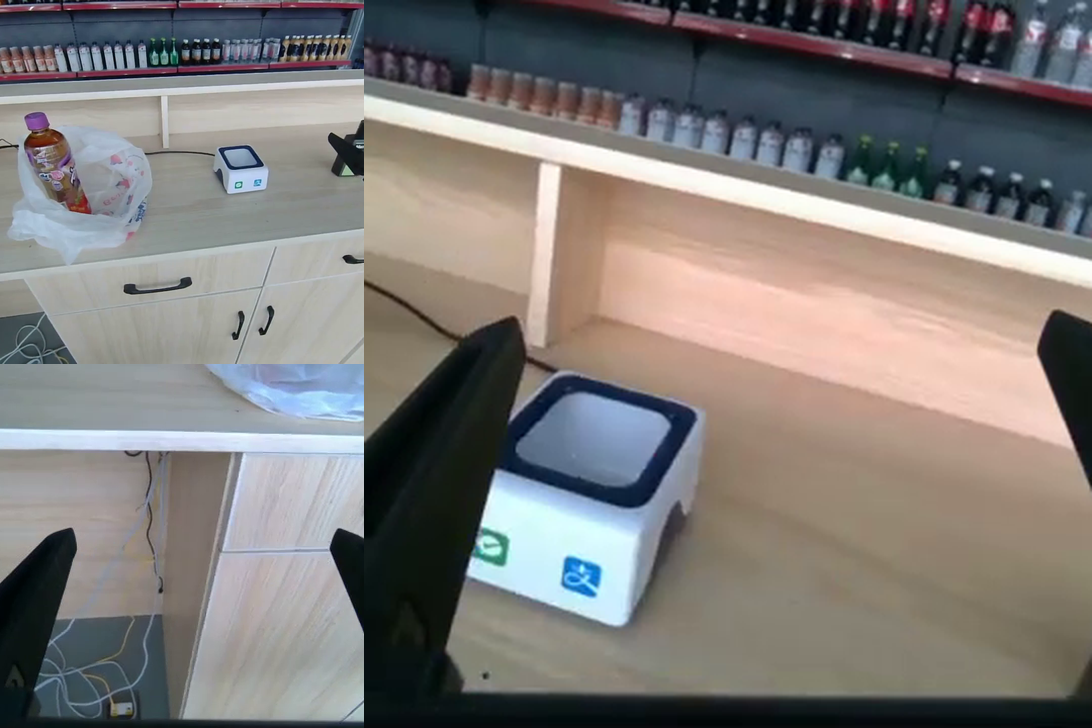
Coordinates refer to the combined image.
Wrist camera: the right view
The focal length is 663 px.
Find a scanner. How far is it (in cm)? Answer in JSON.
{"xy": [592, 496], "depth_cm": 30.8}
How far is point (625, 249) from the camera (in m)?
0.649
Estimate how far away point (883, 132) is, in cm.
204.5
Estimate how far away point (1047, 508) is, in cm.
49.8
